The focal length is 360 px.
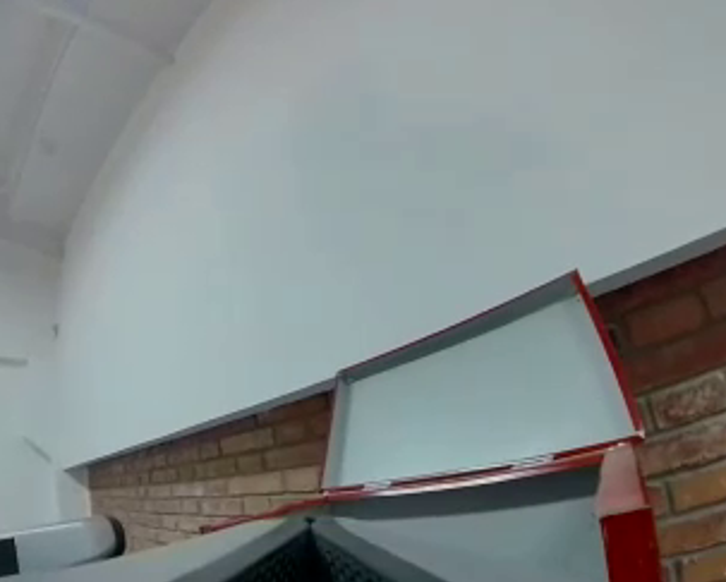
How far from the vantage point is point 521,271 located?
1.443ft

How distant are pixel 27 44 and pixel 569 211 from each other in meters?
2.086

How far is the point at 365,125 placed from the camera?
641 mm

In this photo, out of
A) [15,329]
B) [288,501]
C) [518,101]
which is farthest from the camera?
[15,329]

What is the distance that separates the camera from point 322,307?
24.20 inches

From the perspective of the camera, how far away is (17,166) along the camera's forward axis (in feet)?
5.025

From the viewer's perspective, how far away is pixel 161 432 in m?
0.864

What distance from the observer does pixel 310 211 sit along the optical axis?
0.680 meters

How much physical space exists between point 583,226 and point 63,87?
6.955 ft

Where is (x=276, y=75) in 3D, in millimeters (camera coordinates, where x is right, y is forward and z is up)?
(-209, 855, 560)

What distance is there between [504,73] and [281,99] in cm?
53.1

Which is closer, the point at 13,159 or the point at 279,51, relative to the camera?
the point at 279,51

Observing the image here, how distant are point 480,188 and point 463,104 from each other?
5.97 inches

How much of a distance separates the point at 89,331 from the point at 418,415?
5.412ft

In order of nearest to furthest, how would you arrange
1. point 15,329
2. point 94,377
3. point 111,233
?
point 94,377 < point 111,233 < point 15,329

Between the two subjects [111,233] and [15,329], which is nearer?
[111,233]

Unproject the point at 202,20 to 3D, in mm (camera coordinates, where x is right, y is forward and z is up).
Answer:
(-665, 1318, 1209)

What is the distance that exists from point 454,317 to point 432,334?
3.6 centimetres

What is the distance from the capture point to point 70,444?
1.410 metres

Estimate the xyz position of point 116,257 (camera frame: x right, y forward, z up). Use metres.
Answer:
(-1.029, 1.323, 0.160)

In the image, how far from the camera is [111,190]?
1556 millimetres

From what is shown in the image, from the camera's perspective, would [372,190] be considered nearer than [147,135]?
Yes

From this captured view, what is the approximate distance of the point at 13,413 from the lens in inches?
56.84
